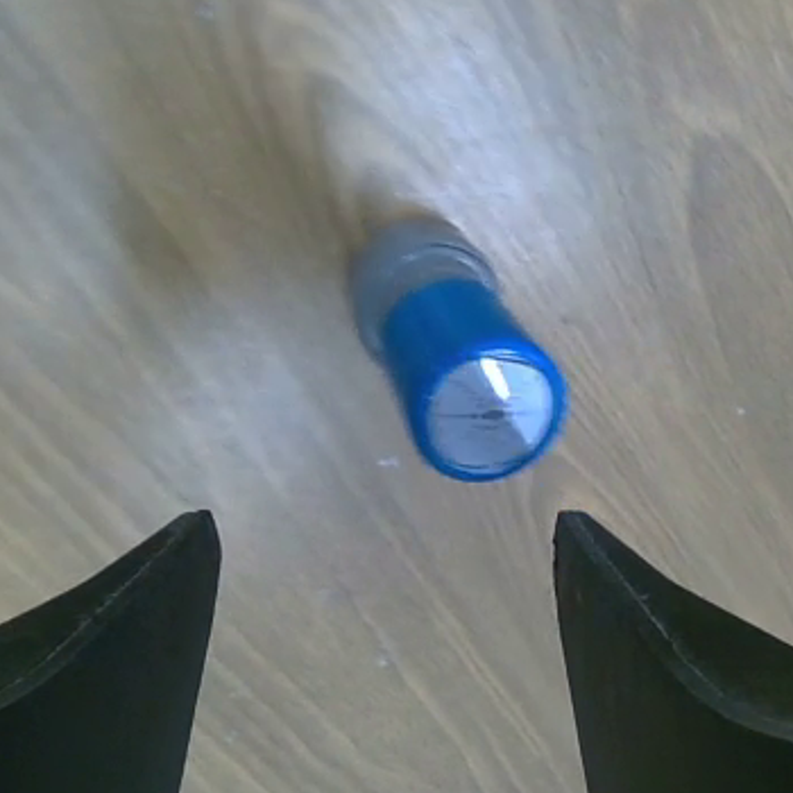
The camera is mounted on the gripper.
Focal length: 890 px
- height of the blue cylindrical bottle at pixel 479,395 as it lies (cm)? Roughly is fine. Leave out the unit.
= 6
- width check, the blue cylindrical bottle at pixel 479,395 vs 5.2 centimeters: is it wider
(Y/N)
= N.
